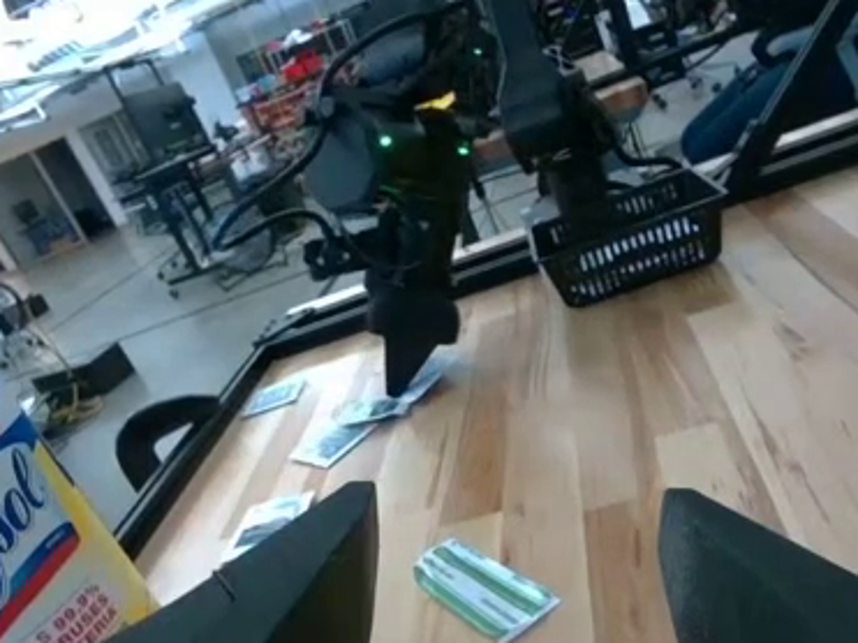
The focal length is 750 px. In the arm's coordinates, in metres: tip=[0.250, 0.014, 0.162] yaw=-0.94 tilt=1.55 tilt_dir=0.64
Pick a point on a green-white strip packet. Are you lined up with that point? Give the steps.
Green-white strip packet: at (498, 600)
Spot straight below the gripper: below the picture
Offset right in the picture ≈ -0.056 m
Offset up in the picture ≈ 0.202 m
Picture right, in the arm's axes = (cos(yaw), sin(yaw)) = (cos(-0.94), sin(-0.94)) = (0.590, -0.808)
Picture up, in the arm's axes = (-sin(yaw), cos(yaw)) = (0.808, 0.590)
Move = offset right * picture right + offset up * picture up = -0.056 * (0.590, -0.808) + 0.202 * (0.808, 0.590) = (0.130, 0.164) m
Target = tip + move = (0.250, 0.014) + (0.130, 0.164) = (0.380, 0.178) m
Distance to move = sqrt(0.130^2 + 0.164^2) = 0.209 m
Lined up (within 0.02 m)? 0.209 >= 0.02, so no
